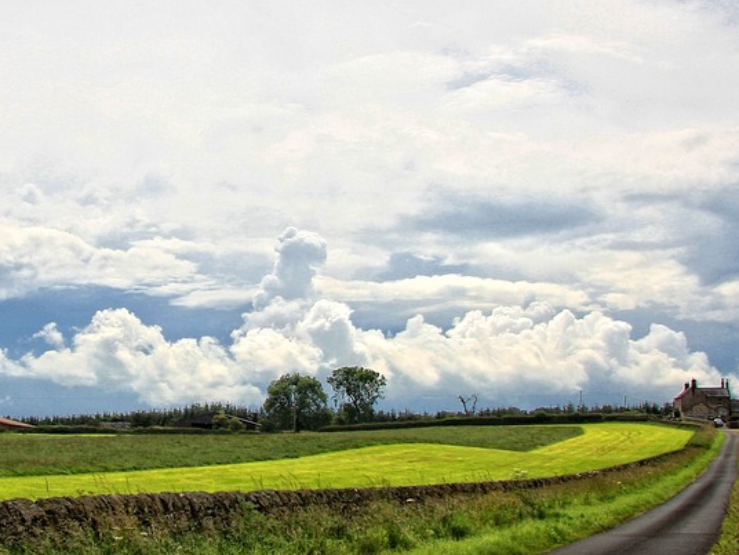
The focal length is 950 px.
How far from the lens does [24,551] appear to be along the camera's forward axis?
41.7 feet

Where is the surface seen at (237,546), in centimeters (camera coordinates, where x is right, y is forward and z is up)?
(-239, 1698, -477)

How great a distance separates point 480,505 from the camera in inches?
1096

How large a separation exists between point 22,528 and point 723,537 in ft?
66.9

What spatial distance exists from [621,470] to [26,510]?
169ft

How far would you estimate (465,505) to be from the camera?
2725 centimetres

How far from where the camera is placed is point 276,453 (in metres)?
80.0

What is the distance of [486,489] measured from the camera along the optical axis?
104 feet

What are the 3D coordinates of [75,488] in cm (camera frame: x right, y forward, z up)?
(-1204, 3780, -868)

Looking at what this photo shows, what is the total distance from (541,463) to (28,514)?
63801 mm

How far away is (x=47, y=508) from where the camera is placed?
45.7 ft

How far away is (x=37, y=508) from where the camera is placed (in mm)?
13744

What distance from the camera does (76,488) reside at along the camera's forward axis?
37.8 meters

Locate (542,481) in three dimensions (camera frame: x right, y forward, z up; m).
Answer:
(6.74, 41.74, -8.35)

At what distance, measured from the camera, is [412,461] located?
73.7 m
